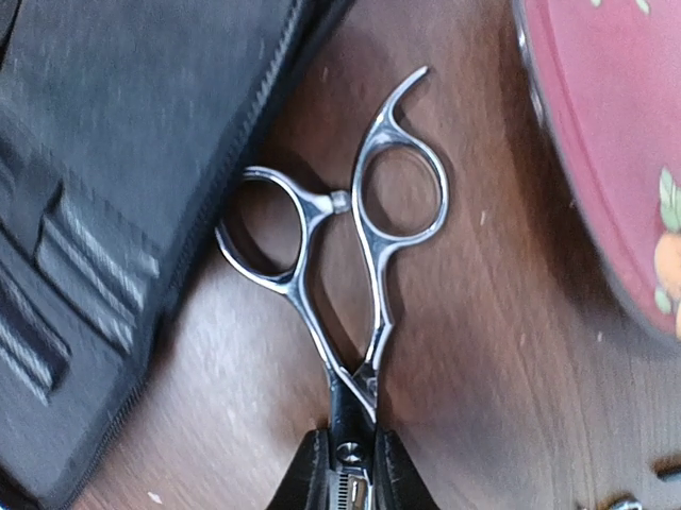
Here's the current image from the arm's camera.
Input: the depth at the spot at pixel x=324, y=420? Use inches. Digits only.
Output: 3.6
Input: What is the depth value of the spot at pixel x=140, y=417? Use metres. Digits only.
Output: 0.094
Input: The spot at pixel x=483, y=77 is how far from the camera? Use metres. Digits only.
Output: 0.081
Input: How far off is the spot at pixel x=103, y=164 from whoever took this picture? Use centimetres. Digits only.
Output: 7.8
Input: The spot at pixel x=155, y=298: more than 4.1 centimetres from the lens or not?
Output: Yes.
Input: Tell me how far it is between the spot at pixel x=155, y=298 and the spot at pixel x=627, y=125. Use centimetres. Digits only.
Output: 13.3
